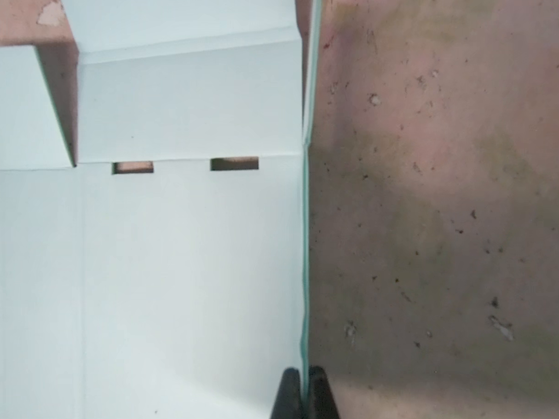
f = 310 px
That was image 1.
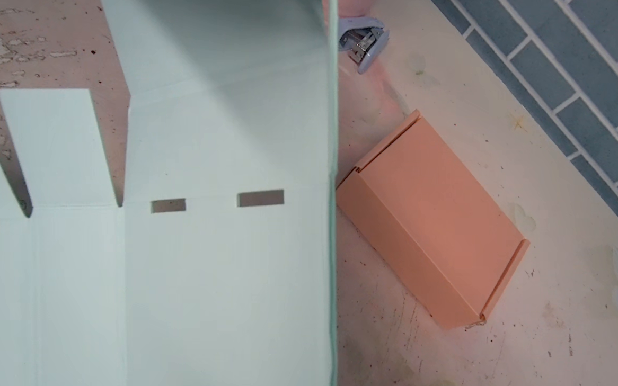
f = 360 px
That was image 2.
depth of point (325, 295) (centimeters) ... 11.0
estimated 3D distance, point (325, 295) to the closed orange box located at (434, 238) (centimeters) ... 19.4
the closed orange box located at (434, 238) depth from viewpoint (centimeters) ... 27.9
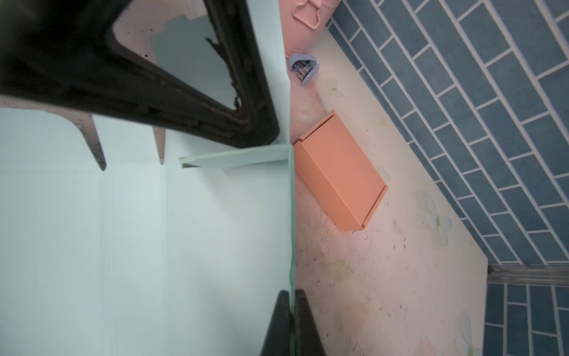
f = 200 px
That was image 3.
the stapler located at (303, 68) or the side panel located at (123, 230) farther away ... stapler
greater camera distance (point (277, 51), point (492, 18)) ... point (492, 18)
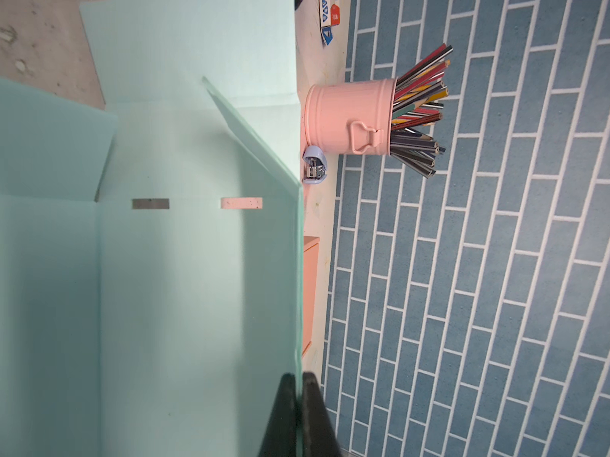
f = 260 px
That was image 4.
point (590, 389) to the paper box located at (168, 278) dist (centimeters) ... 74.4
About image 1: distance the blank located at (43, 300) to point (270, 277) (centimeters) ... 9.7
